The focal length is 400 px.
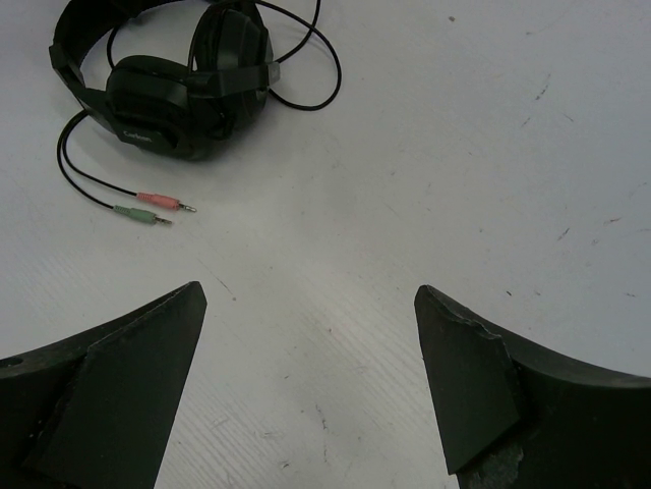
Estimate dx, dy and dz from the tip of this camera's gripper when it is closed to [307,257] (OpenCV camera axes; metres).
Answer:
(-0.007, -0.012, 0.149)

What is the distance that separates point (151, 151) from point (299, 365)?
0.206 metres

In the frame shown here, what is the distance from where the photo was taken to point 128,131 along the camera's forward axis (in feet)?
0.947

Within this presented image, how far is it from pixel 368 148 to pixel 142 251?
0.195 metres

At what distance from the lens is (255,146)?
329 millimetres

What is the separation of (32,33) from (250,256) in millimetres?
306

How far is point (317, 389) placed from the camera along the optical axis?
0.268 m

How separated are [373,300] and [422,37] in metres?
0.254

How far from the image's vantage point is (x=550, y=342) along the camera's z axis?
0.279m

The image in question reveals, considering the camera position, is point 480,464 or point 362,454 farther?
point 362,454

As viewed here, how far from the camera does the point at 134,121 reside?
0.280 m

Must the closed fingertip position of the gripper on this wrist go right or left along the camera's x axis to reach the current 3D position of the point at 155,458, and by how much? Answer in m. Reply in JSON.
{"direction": "left", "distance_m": 0.041}

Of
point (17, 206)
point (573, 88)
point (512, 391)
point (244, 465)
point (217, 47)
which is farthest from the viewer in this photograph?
point (573, 88)

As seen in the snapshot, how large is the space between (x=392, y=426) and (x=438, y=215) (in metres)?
0.158

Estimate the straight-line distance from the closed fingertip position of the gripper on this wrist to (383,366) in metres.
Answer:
0.146

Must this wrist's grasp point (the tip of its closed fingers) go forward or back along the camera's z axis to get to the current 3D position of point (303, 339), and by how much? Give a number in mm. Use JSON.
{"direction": "forward", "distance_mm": 129}

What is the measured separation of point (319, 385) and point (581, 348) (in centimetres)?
18.6

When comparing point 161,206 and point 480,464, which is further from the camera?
point 161,206

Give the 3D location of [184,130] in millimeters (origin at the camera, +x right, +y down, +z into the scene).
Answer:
(-99, -84, 279)

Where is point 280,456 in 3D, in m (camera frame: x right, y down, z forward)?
(-0.029, 0.132, 0.254)

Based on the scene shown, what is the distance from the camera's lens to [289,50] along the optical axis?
0.362m

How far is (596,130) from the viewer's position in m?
0.337

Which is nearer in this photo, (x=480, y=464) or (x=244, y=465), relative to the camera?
(x=480, y=464)

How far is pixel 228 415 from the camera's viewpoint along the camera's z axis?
262 mm

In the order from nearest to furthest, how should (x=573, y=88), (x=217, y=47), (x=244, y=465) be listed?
(x=244, y=465) → (x=217, y=47) → (x=573, y=88)

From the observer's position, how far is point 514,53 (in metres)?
0.364

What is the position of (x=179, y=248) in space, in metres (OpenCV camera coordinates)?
(-0.110, -0.002, 0.300)
